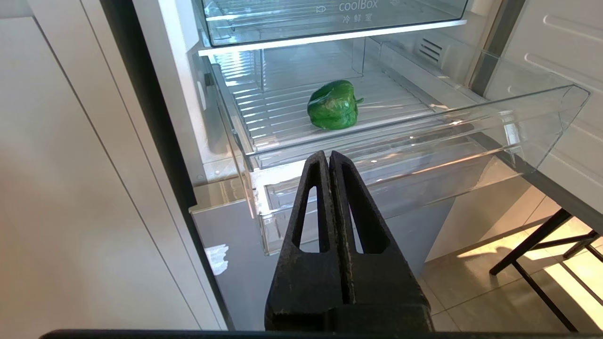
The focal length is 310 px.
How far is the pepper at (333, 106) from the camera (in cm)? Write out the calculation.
Physical span ≈ 8.5 cm
Endpoints: (327, 128), (342, 80)
Span in pixels = √((342 − 327)² + (128 − 80)²) = 50 px
Distance = focal length × physical span / span in pixels = 310 × 8.5 / 50 = 52.7 cm
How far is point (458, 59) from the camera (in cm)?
60.0
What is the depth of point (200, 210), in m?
0.497
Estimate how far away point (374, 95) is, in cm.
66.6
